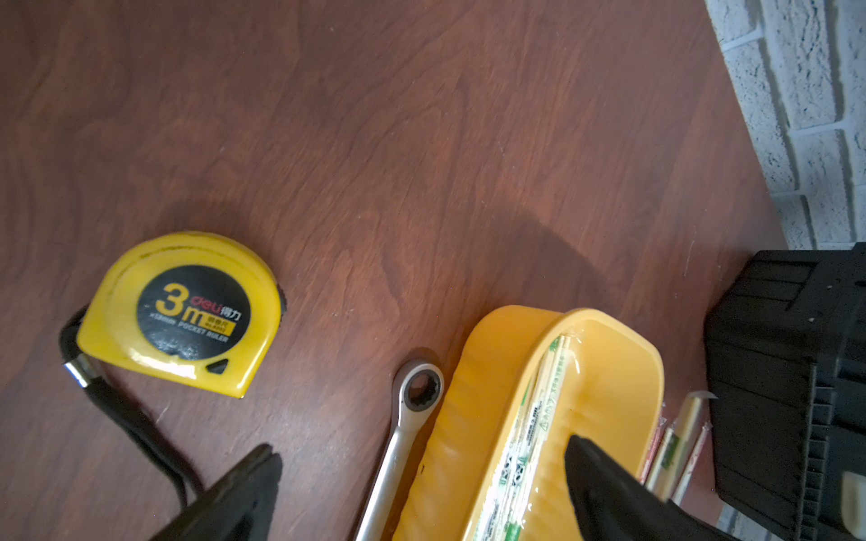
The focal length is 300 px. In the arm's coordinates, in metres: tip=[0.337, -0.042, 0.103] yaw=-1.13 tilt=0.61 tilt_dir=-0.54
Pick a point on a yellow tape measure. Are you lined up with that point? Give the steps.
Yellow tape measure: pixel (183, 311)
Going straight down, the gripper lands at: (350, 348)
Offset right in the image ≈ -0.067 m
Offset up in the image ≈ 0.035 m
Image right, in the arm's axes = (cos(yaw), sin(yaw)) = (cos(-1.13), sin(-1.13)) = (0.427, -0.904)
Image up, in the arm's axes = (-sin(yaw), cos(yaw)) = (0.904, 0.427)
Move = offset right * image right + offset up * image up = -0.067 * (0.427, -0.904) + 0.035 * (0.904, 0.427) = (0.003, 0.076) m
Goal = tip + move = (0.337, -0.042) + (0.003, 0.076) = (0.340, 0.034) m
Length of the move = sqrt(0.003^2 + 0.076^2) = 0.076 m
Lined up (within 0.02 m)? 0.076 >= 0.02, so no
